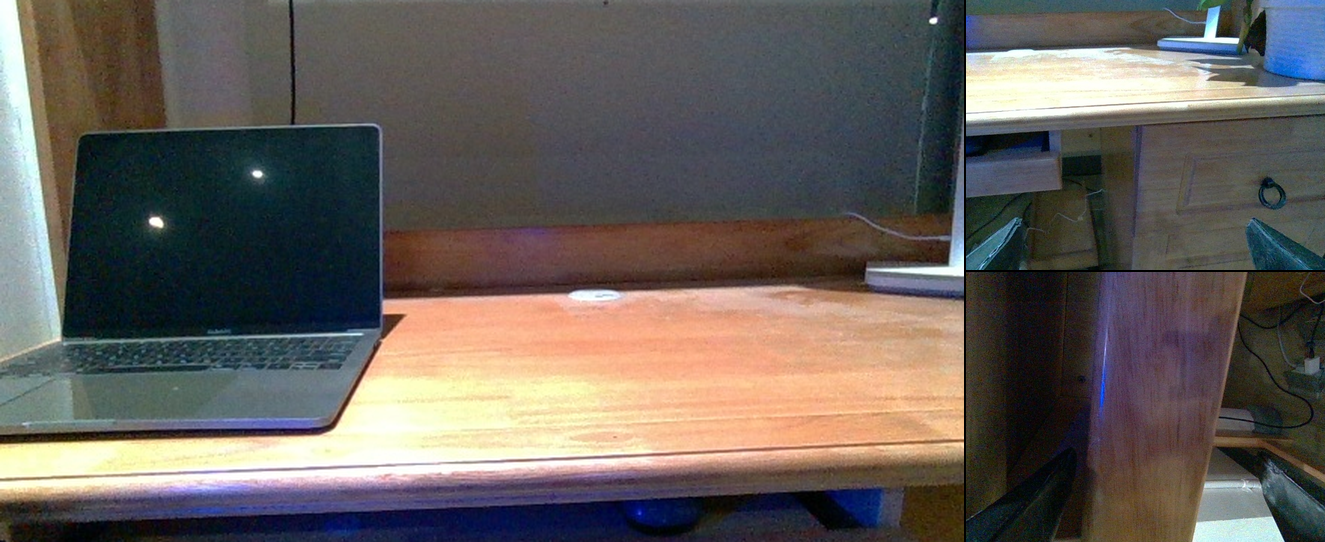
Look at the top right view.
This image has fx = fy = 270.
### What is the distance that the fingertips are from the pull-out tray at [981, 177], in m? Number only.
0.282

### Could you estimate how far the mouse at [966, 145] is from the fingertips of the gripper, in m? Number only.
0.292

